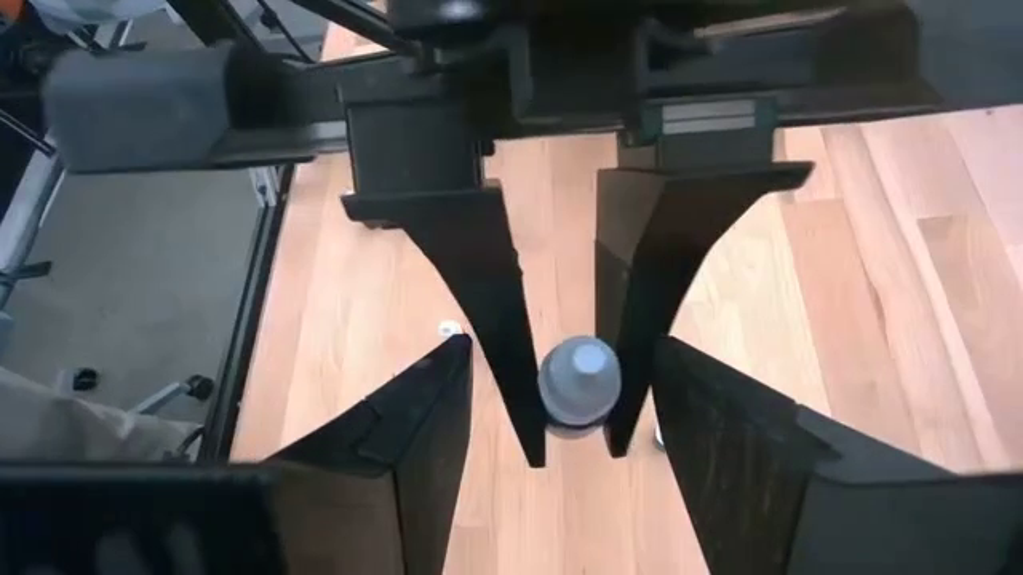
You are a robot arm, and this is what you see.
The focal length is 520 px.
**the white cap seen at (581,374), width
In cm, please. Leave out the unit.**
1.8

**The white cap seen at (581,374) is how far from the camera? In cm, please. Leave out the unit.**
10.2

